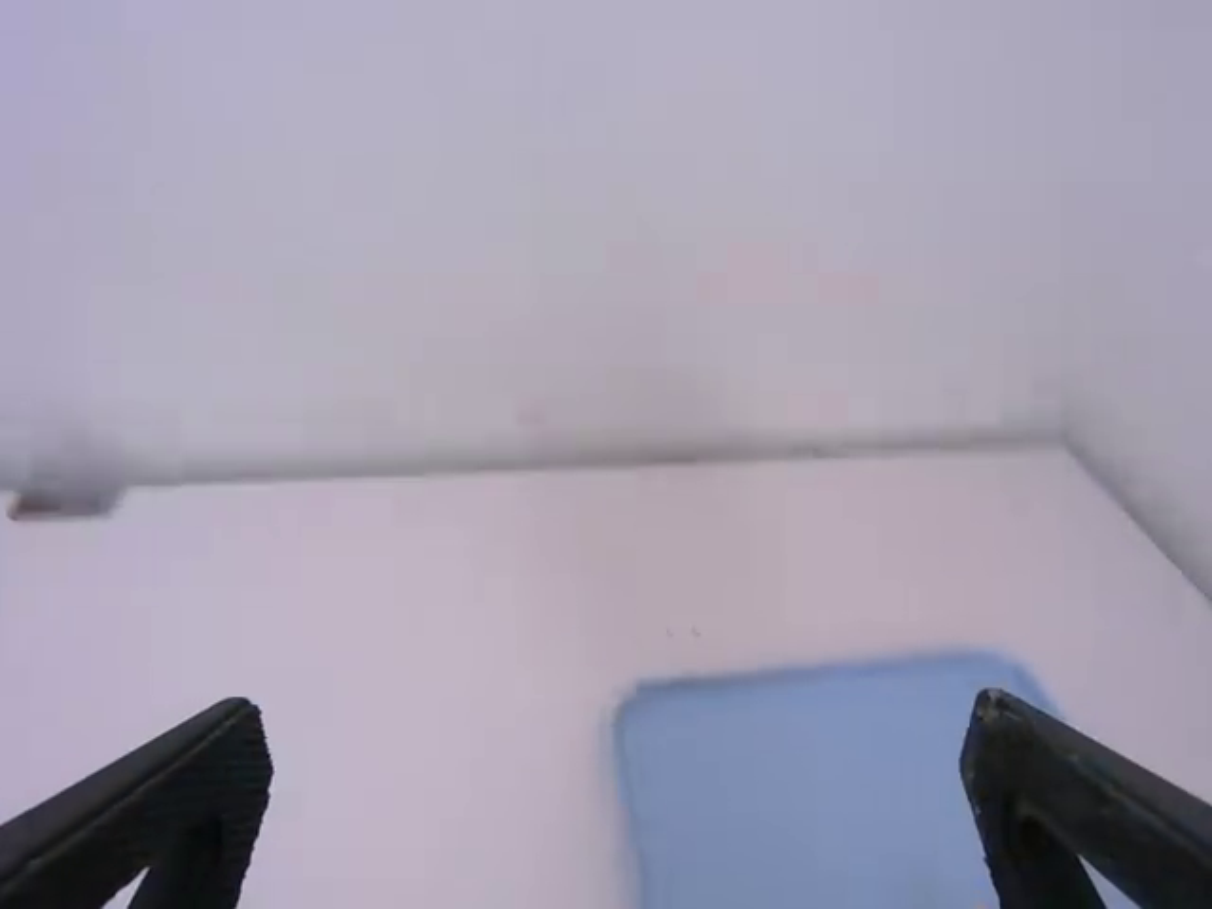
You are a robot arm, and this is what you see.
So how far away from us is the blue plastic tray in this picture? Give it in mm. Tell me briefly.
Depth: 407 mm.

